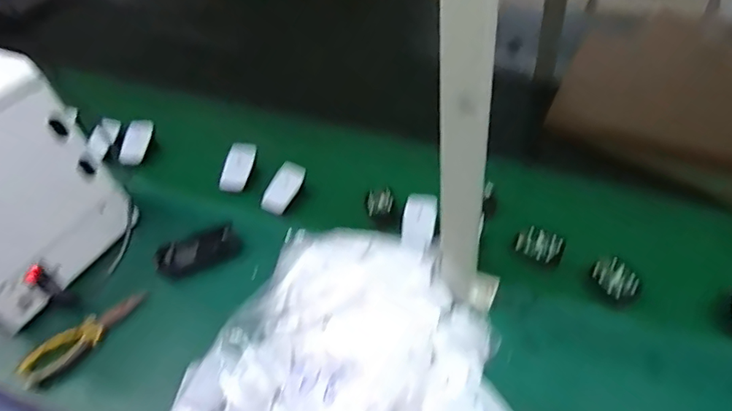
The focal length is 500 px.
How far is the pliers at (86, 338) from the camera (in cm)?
63.8
